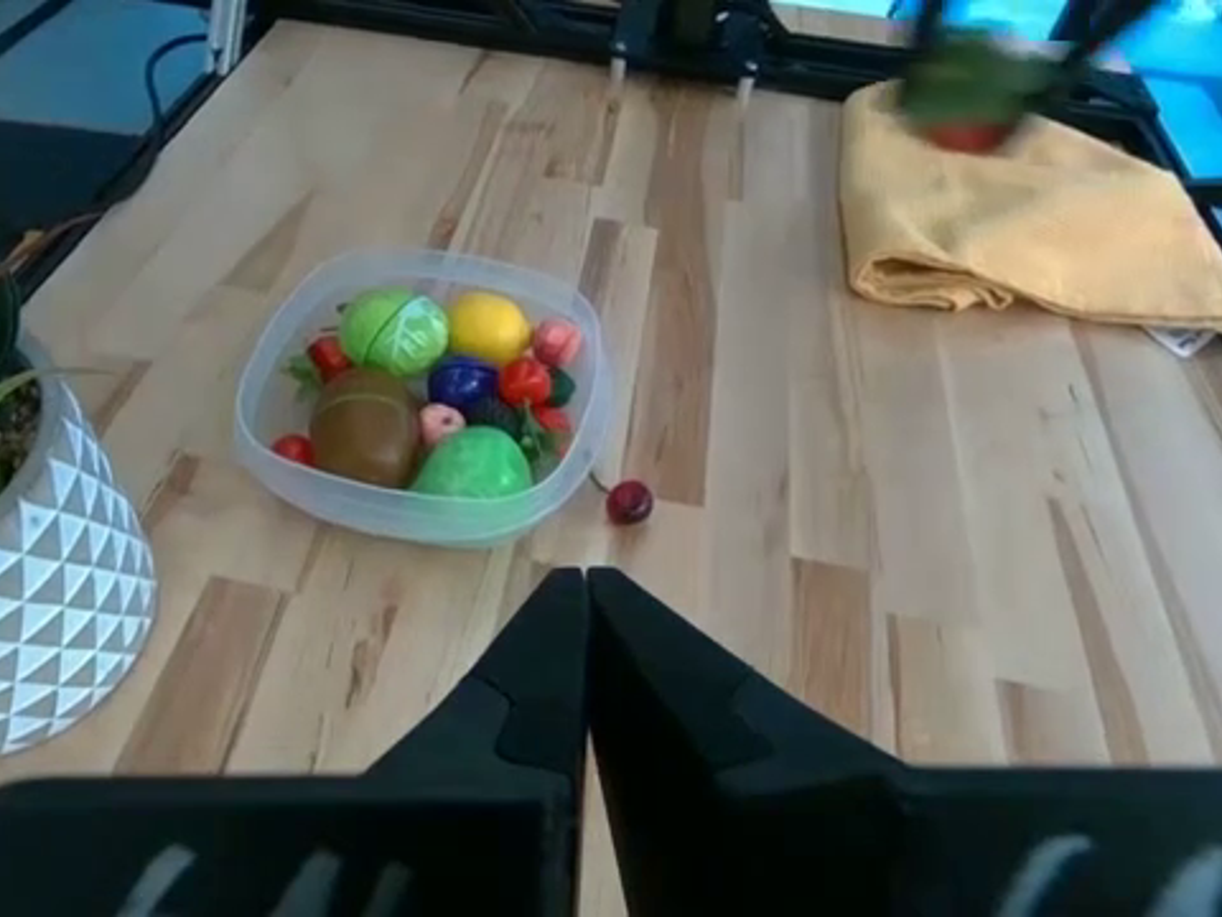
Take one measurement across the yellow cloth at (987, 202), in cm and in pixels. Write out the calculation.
Physical size ≈ 22.9 cm
Opposite edges: (842, 190), (1200, 220)
Apparent size = √((1200 − 842)² + (220 − 190)²) = 359 px
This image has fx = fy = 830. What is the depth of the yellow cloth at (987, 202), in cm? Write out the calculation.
Distance from the camera = focal length × physical size / apparent size = 830 × 22.9 / 359 = 52.9 cm
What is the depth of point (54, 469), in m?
0.264
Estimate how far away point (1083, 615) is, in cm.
38.3
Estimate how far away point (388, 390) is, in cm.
38.7
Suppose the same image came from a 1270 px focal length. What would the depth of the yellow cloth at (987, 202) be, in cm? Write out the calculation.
Distance from the camera = focal length × physical size / apparent size = 1270 × 22.9 / 359 = 81.0 cm
